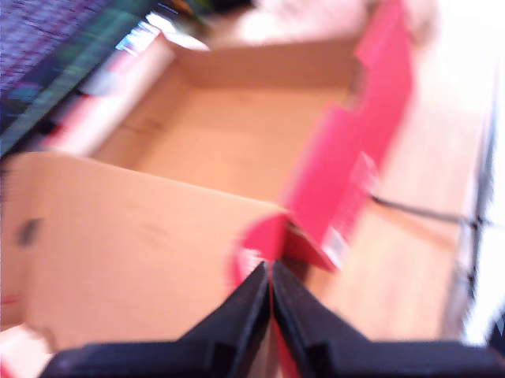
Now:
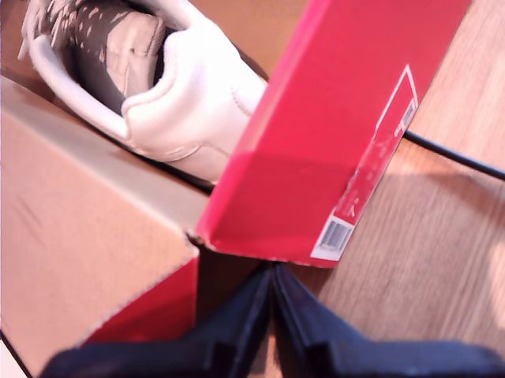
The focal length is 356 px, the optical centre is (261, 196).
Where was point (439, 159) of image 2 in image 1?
[386, 208]
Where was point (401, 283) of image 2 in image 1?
[372, 276]
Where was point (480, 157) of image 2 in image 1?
[407, 205]
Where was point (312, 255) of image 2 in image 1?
[321, 244]
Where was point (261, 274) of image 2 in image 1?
on the gripper
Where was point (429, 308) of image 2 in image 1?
[389, 287]
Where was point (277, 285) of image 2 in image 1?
on the gripper
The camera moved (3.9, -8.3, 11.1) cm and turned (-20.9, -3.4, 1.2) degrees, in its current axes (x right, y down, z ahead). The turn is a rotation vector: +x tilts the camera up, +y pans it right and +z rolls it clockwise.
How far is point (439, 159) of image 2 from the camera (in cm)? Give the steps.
Same point in image 1: (386, 208)
Lens distortion: small
Without the rotation = (386, 208) rotated by (20.9, 3.4, -1.2) degrees = (418, 69)
Disparity in y = 69 − 159 = -90 px
Pixels from centre = 69 − 196 = -127 px
Depth = (focal length × move down − pixels from centre × move ahead) / disparity = (356 × (-8.3) − (-127) × 11.1) / (-90) = (-2954.8 − (-1409.7)) / (-90) = -1545.1 / (-90) = 17.2 cm
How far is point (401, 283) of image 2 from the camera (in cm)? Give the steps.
Same point in image 1: (372, 276)
Lens distortion: small
Without the rotation = (372, 276) rotated by (20.9, 3.4, -1.2) degrees = (394, 142)
Disparity in y = 142 − 283 = -141 px
Pixels from centre = 142 − 196 = -54 px
Depth = (focal length × move down − pixels from centre × move ahead) / disparity = (356 × (-8.3) − (-54) × 11.1) / (-141) = (-2954.8 − (-599.4)) / (-141) = -2355.4 / (-141) = 16.7 cm
